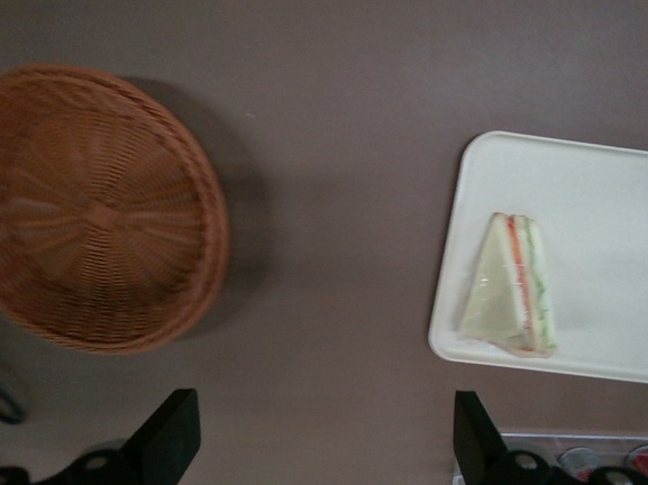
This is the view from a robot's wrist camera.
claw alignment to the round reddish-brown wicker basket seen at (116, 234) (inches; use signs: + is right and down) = -10.0, -1.0
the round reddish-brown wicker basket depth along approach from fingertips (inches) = 12.5
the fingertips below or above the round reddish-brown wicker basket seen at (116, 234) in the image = below
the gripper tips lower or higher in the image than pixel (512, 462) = higher
